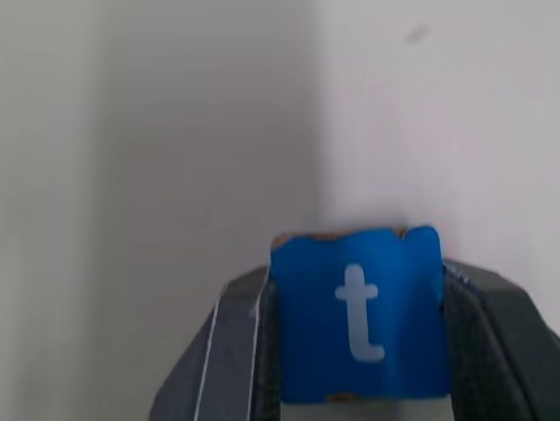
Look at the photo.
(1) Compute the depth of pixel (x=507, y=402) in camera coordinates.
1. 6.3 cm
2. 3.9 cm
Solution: 1
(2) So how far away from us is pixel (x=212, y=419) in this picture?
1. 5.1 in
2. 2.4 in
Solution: 2
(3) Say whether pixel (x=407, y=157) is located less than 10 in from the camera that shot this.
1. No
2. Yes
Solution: 2
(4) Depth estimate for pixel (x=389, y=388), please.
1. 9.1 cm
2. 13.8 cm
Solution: 1
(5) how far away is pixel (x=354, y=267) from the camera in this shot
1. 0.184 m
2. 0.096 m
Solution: 2
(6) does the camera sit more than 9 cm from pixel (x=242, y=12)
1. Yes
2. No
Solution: 1
